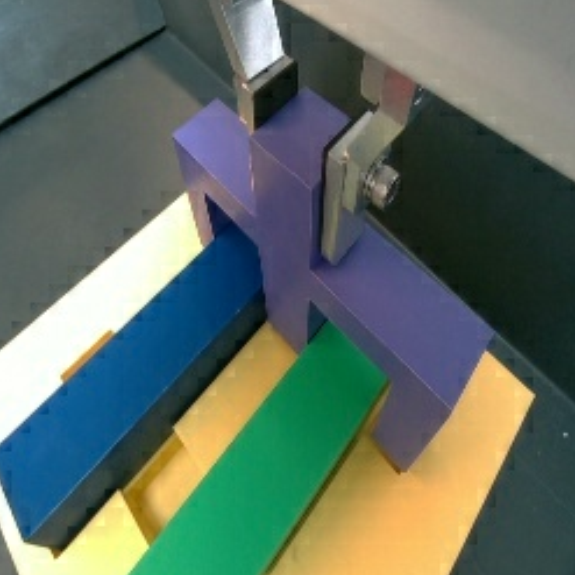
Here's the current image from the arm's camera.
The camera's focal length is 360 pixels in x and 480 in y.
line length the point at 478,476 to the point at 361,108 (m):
0.213
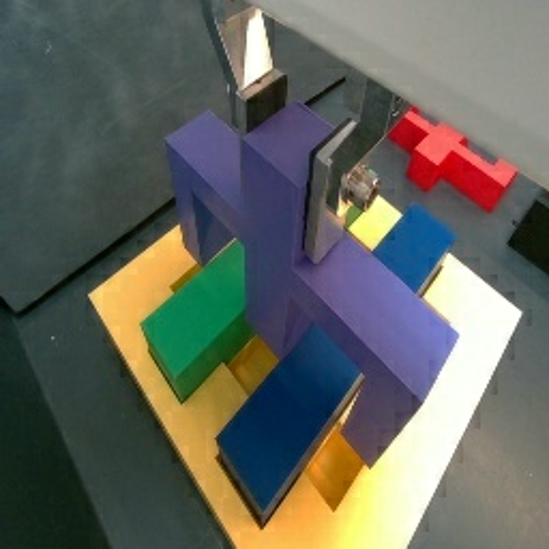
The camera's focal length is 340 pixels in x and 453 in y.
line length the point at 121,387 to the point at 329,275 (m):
0.203
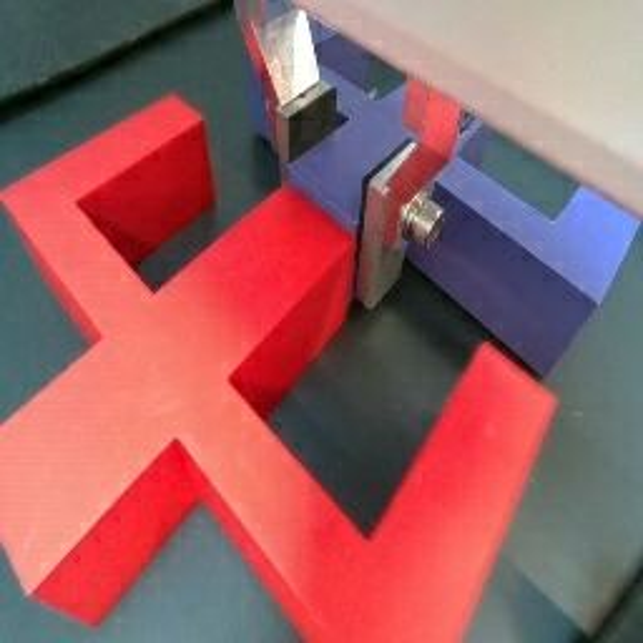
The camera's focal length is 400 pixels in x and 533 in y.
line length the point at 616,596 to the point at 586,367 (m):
0.058
